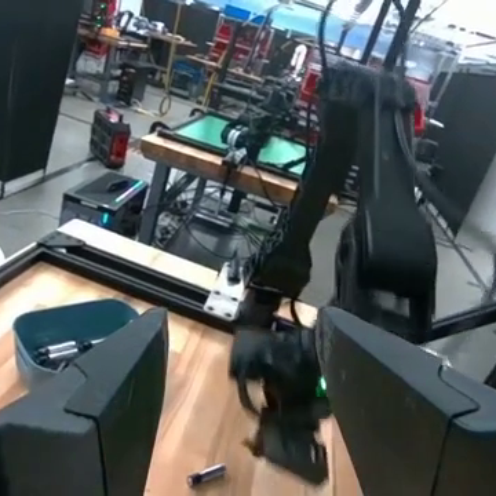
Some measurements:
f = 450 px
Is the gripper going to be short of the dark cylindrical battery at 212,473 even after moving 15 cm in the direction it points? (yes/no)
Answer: yes
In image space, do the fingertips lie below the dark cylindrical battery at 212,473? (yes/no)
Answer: no
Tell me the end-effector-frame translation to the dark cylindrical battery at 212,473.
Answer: left by 0.6 cm, down by 31.9 cm, forward by 26.0 cm
